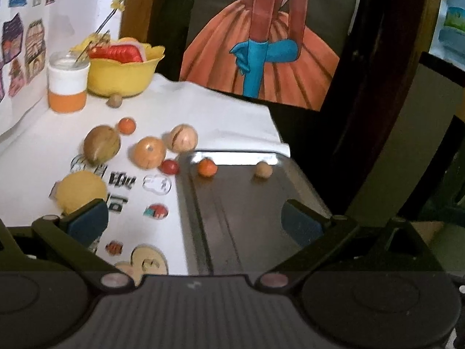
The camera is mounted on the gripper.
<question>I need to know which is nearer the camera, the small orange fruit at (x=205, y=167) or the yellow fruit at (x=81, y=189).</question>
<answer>the yellow fruit</answer>
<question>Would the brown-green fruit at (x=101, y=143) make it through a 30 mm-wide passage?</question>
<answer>no</answer>
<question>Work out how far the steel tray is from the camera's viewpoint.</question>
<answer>about 325 mm</answer>
